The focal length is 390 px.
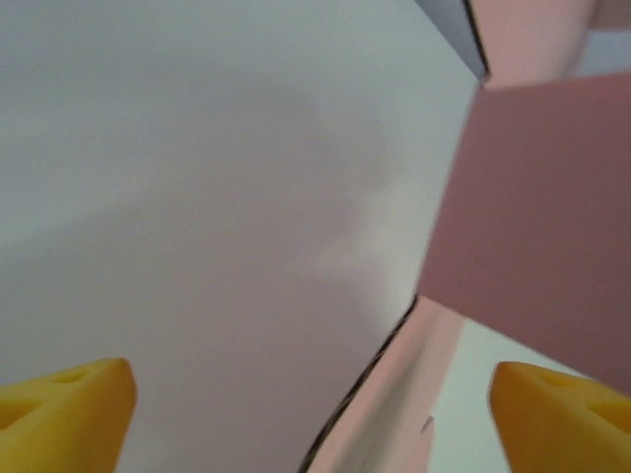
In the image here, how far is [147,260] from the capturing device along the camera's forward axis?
201 millimetres

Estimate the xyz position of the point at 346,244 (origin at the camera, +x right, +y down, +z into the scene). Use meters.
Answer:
(0.026, 0.006, 0.289)

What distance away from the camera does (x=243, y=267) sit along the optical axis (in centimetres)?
23.1

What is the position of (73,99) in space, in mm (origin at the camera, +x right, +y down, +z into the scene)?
(-138, -80, 221)

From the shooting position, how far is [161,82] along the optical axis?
10.42 inches

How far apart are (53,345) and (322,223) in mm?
180

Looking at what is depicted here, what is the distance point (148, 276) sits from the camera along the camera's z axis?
19.8 cm

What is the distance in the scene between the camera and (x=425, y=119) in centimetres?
46.9

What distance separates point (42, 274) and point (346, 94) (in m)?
0.318

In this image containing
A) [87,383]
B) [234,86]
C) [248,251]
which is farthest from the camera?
[234,86]

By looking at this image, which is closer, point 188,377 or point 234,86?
point 188,377

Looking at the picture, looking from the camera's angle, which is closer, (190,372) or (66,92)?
(190,372)

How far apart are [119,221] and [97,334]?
6.0 cm

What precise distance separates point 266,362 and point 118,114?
0.563ft

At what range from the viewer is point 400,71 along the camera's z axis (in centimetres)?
49.9

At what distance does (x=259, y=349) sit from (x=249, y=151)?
142mm

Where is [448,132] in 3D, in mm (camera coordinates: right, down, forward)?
(172, -132, 488)

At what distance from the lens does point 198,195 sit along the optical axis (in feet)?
0.781

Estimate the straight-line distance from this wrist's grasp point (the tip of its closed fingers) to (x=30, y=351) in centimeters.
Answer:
13.4

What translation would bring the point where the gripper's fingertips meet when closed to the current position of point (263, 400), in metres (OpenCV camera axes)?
(-0.027, 0.051, 0.107)

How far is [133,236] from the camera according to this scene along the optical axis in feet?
0.666

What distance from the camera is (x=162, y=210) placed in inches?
8.64

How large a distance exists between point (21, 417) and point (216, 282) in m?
0.151

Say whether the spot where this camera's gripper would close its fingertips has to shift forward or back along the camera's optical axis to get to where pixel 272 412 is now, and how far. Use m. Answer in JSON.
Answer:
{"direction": "forward", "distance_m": 0.107}

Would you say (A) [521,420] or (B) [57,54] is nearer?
(A) [521,420]

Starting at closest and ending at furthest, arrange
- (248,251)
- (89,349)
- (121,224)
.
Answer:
(89,349)
(121,224)
(248,251)

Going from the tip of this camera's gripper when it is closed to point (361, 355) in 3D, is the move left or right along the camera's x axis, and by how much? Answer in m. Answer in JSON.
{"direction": "right", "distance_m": 0.030}
